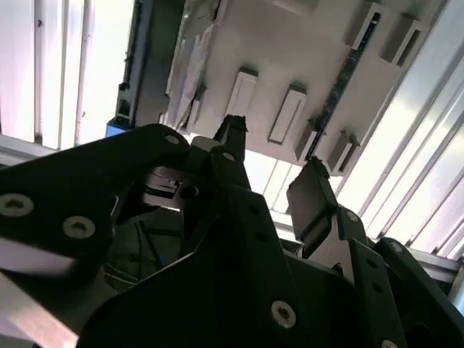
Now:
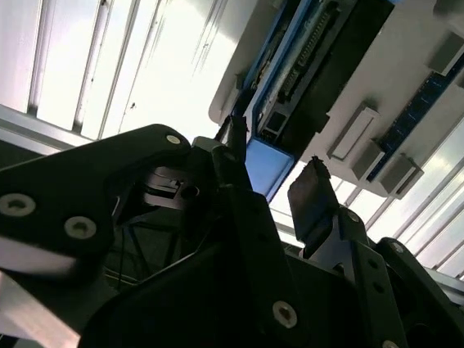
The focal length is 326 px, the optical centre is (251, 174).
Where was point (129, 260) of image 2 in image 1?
[150, 268]
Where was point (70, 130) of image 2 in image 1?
[33, 142]
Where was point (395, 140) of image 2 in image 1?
[324, 118]
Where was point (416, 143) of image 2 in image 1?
[353, 119]
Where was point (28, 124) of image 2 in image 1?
out of view
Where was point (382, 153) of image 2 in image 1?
[314, 132]
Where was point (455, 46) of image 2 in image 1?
[363, 18]
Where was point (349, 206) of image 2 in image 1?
hidden
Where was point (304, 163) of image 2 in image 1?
[249, 150]
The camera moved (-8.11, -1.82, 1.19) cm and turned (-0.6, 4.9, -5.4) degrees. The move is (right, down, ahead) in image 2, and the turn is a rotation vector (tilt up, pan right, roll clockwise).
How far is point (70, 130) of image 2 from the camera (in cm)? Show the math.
In image 1: (33, 142)
Lens distortion: small
With the camera's turn undone = (33, 142) rotated by (0.6, -4.9, 5.4) degrees = (-6, 113)
Shift in x = -6 - 70 = -76 px
Pixels from centre = -6 - 251 = -257 px
Depth = (focal length * move right - pixels from centre * move ahead) / shift = (326 * (-8.11) - (-257) * 1.19) / (-76) = (-2643.86 - (-305.83)) / (-76) = -2338.03 / (-76) = 30.8 cm
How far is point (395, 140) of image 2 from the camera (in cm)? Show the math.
In image 1: (324, 118)
Lens distortion: small
With the camera's turn undone = (324, 118) rotated by (0.6, -4.9, 5.4) degrees = (300, 121)
Shift in x = 300 - 395 = -95 px
Pixels from centre = 300 - 251 = 49 px
Depth = (focal length * move right - pixels from centre * move ahead) / shift = (326 * (-8.11) - 49 * 1.19) / (-95) = (-2643.86 - 58.31) / (-95) = -2702.17 / (-95) = 28.4 cm
